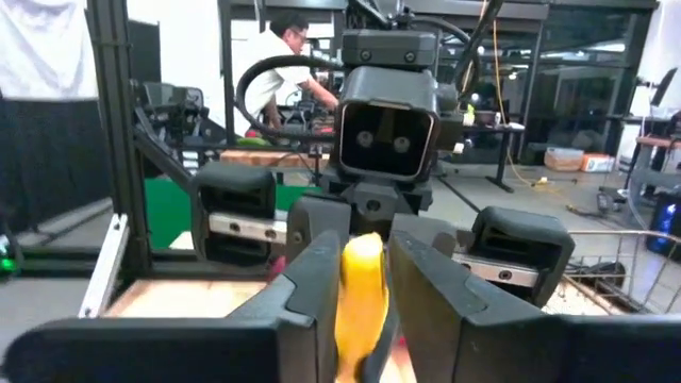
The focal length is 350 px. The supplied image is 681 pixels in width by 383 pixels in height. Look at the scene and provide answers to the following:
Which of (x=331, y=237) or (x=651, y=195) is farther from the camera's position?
(x=651, y=195)

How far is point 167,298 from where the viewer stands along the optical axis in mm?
490

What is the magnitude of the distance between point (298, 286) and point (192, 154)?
5.648ft

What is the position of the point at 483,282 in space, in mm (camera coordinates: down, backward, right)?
(20, -73, 31)

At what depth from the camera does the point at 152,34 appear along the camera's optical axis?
3.517m

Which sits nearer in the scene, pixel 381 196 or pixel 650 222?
pixel 381 196

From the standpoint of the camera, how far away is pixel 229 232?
0.186 m

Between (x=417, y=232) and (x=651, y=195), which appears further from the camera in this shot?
(x=651, y=195)

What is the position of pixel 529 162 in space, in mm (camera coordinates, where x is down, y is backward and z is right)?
(-352, -4583, 2545)

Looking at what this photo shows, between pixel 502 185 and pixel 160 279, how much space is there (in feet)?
13.137

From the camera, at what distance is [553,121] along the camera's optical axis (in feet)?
14.649

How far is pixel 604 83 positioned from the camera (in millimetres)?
4352

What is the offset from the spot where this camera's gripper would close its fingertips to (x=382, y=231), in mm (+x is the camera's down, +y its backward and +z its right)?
(4, -73, 13)

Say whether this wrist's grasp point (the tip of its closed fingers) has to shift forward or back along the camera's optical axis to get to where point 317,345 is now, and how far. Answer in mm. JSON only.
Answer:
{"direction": "back", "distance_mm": 48}

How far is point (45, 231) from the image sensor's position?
8.371 ft

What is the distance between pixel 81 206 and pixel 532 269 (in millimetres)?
3617

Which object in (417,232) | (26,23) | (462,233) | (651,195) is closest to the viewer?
(417,232)

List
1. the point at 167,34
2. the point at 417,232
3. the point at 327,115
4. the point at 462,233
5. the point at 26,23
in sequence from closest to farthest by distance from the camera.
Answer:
the point at 417,232 → the point at 462,233 → the point at 327,115 → the point at 26,23 → the point at 167,34

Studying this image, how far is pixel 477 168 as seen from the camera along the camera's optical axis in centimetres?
437.4

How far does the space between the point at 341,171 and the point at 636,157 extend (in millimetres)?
3949

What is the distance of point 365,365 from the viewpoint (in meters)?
0.111

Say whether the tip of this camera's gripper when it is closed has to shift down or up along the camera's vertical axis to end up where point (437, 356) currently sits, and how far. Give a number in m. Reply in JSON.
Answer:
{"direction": "down", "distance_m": 0.018}

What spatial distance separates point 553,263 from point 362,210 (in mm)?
96

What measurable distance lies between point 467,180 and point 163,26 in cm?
373.7

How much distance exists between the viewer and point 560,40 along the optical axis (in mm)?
4279

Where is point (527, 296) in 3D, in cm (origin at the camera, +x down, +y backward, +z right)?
(5.5, -17.5, 9.6)

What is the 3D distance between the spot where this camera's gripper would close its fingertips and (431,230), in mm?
55
